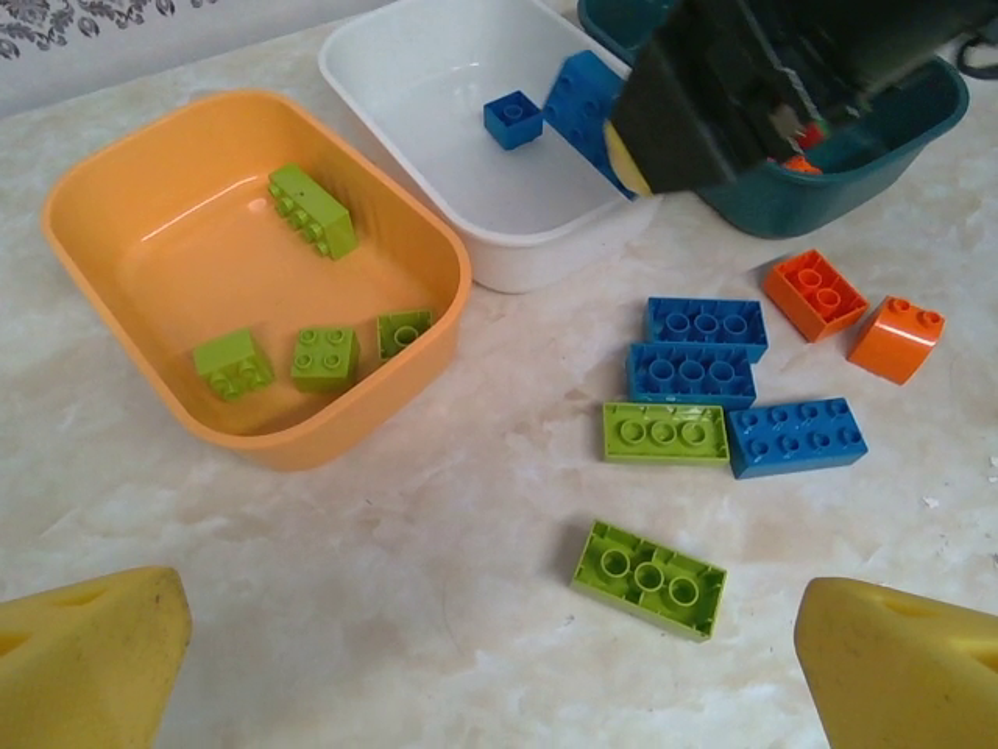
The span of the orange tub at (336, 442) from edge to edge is 0.16 m.
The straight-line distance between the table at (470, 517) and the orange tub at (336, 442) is 0.08 m.
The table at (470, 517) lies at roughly 0.31 m from the camera.
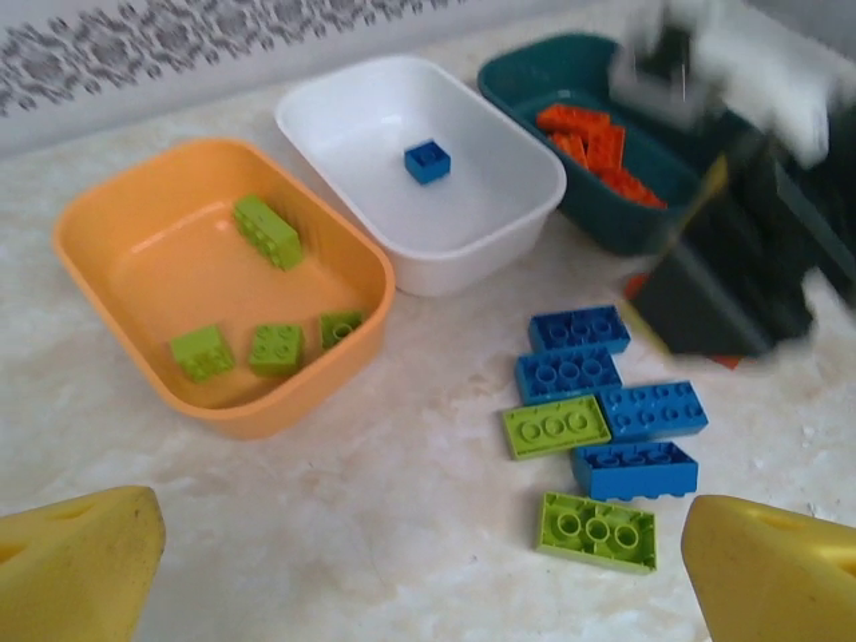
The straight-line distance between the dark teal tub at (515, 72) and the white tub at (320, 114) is 0.20 m.
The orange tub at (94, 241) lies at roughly 0.40 m from the camera.
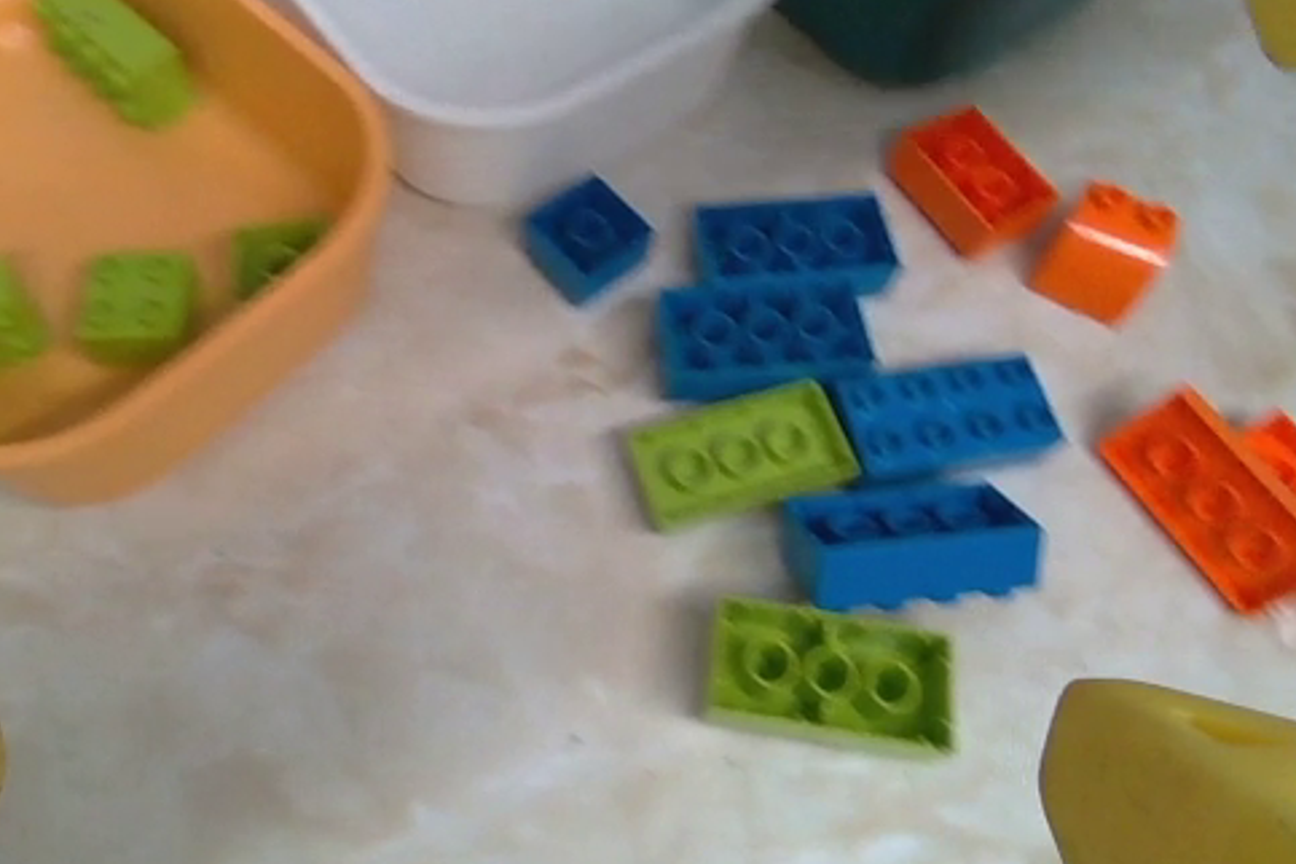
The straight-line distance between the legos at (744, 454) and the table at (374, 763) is 0.14 m.
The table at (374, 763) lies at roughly 0.29 m from the camera.
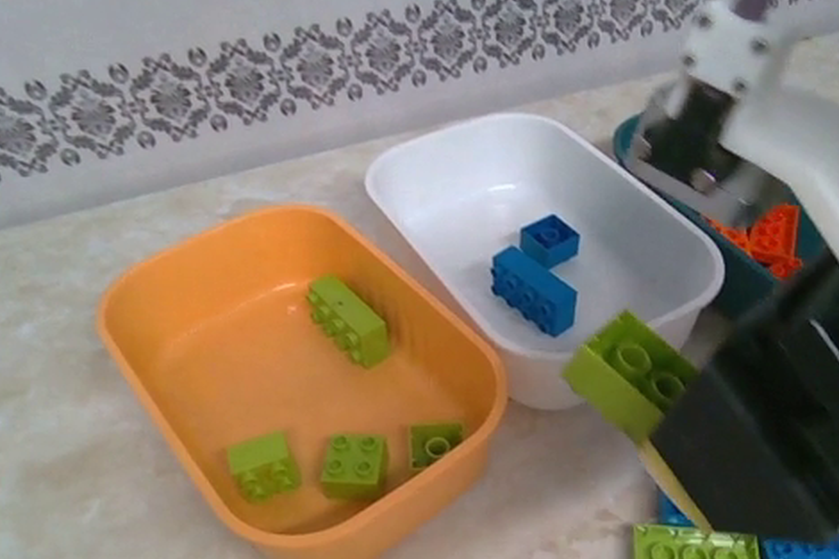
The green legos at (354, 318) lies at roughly 0.44 m from the camera.
